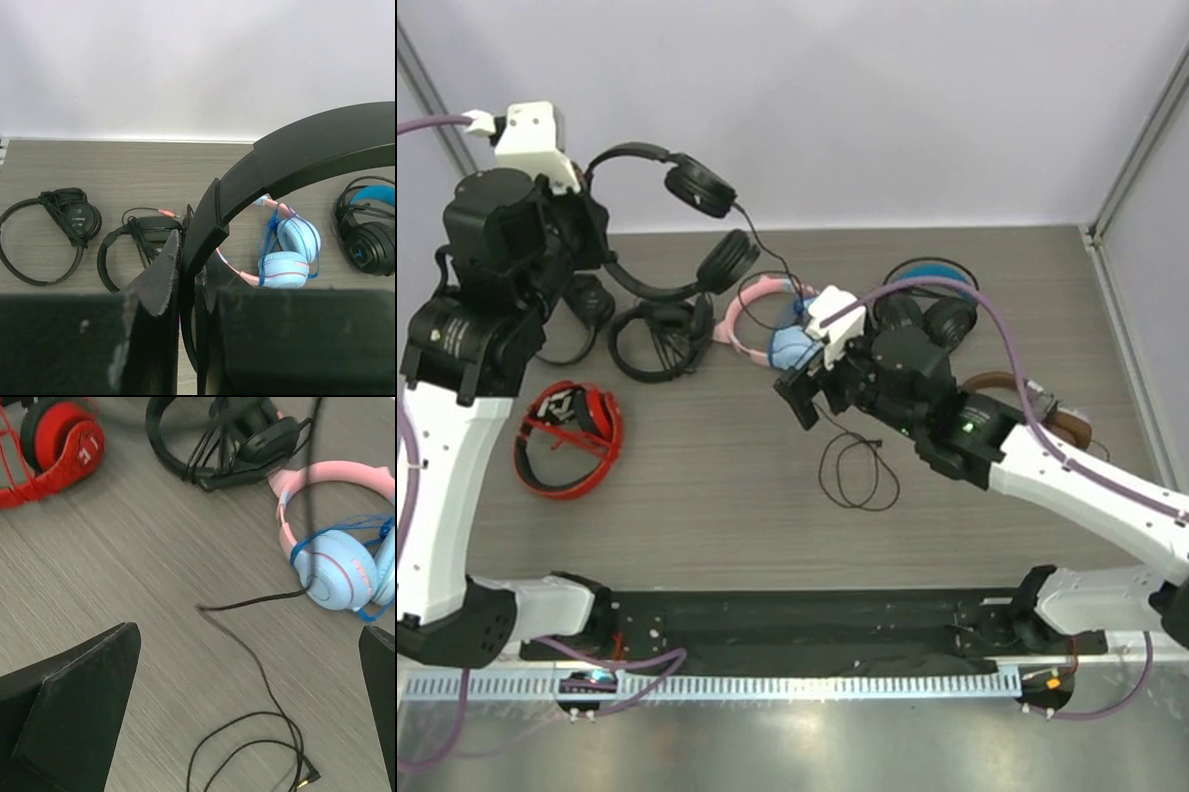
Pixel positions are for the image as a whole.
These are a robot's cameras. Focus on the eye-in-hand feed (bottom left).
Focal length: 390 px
### To get my fingers lined up with the gold plug at 312,779, which way and how far do I move sideways?
2.3 in right

### Distance the end effector must still advance to draw even with the gold plug at 312,779?
0.7 in

